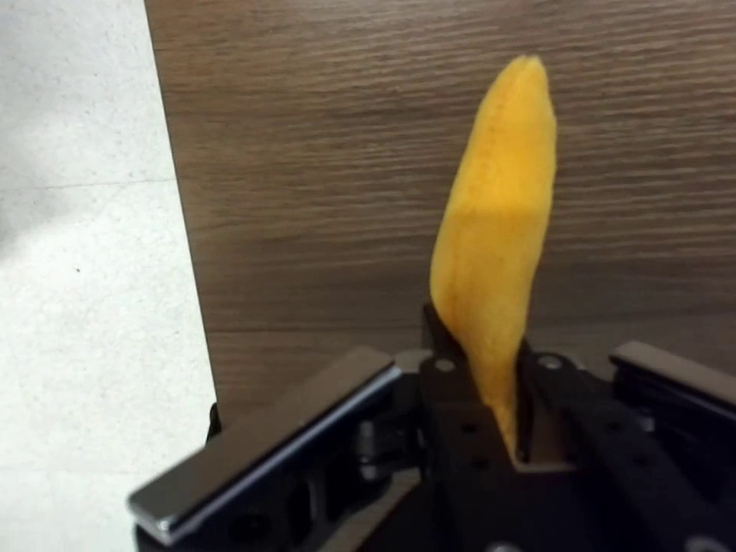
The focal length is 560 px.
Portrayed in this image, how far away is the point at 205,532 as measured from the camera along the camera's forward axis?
0.081m

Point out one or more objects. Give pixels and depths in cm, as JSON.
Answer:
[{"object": "carrot plush toy", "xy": [496, 207], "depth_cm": 13.1}]

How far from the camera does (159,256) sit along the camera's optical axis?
3.365 feet

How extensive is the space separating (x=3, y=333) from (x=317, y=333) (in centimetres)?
115.9

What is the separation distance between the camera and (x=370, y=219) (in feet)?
0.713

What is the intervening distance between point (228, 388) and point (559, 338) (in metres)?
0.143

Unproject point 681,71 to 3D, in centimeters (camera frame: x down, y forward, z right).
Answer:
(-6.7, 18.3, 10.3)

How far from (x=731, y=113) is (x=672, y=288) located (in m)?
0.063

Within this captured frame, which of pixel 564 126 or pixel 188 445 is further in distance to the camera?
pixel 188 445

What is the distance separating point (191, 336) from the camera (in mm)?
1071

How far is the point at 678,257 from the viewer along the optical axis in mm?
203

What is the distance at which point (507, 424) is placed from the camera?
0.435ft

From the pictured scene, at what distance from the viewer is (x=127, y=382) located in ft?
3.723

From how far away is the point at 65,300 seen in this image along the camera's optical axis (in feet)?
3.588

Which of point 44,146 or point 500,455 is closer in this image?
point 500,455

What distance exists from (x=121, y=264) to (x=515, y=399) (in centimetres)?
103.8

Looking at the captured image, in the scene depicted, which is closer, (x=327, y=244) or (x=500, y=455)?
(x=500, y=455)

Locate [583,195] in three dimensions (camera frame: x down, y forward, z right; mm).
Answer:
(-29, 202, 77)
